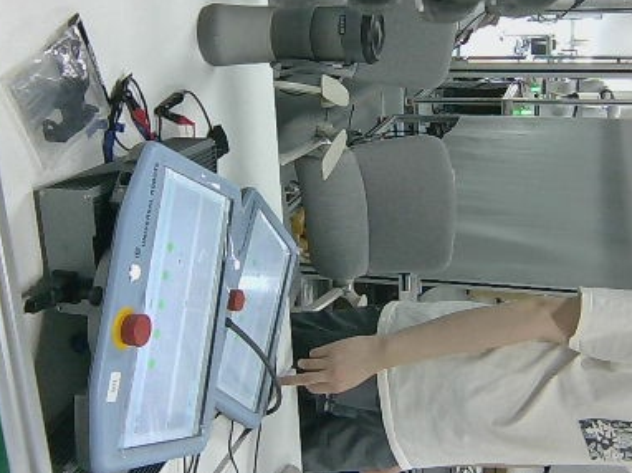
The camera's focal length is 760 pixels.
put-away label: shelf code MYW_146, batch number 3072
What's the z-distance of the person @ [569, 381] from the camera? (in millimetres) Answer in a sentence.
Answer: That's 1251 mm.
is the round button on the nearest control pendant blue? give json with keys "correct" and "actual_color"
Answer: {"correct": false, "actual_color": "red"}
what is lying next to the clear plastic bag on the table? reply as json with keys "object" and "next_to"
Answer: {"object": "cables with red and black clips", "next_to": "clear plastic bag"}
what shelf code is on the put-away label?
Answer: the shelf code is MYW_146.
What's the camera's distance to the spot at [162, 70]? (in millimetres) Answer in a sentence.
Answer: The camera is 917 mm from the spot at [162, 70].
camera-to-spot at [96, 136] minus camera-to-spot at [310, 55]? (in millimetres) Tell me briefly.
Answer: About -211 mm.
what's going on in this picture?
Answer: it's a sideways view of a workspace where a person in a light t-shirt stands by a white table holding two touchscreen control pendants, some cables and a bag of parts, with grey chairs behind.
